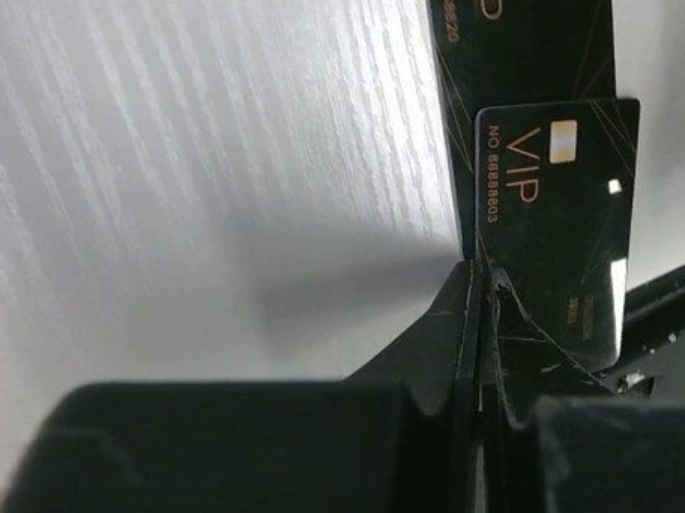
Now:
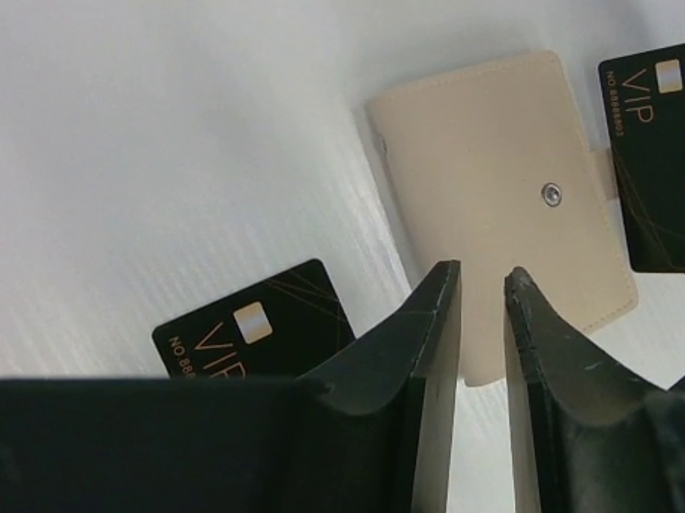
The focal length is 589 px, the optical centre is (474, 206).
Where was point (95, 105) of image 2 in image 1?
out of view
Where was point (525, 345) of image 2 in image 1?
on the gripper
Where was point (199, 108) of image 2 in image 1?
out of view
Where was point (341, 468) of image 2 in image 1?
on the gripper
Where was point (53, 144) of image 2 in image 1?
out of view
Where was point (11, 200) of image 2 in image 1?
out of view
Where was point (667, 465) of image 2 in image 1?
on the gripper
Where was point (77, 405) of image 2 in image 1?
on the gripper
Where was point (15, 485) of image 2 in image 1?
on the gripper
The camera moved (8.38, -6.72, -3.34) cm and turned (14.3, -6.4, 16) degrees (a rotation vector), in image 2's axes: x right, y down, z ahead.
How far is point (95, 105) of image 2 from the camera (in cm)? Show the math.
Match in image 1: out of view, so can't triangulate
Depth by eye ≈ 17.1 cm
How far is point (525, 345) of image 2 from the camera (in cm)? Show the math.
Match in image 1: it moves with the camera, so can't triangulate
Depth by eye ≈ 9.3 cm
